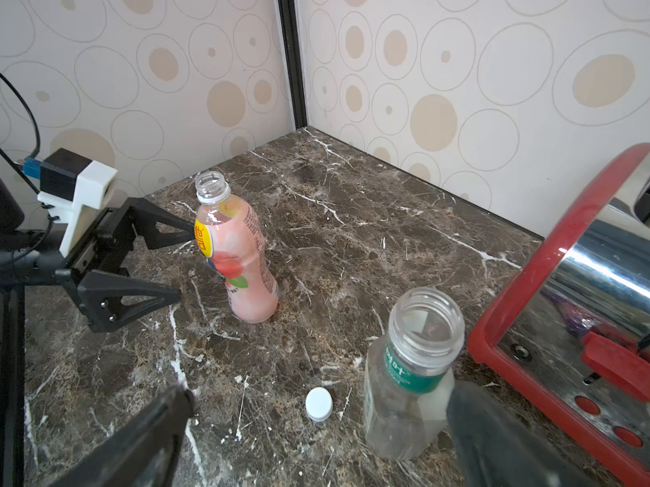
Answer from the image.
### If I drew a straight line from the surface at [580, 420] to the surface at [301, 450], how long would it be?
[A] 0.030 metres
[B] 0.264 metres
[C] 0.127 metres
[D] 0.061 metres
[B]

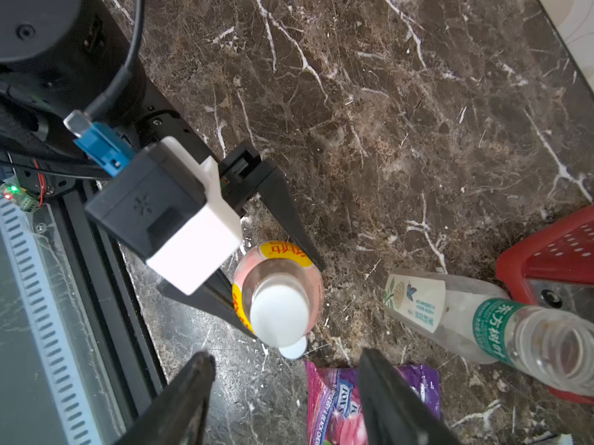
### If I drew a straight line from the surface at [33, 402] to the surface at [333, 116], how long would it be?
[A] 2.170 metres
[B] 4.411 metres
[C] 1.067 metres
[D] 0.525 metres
[D]

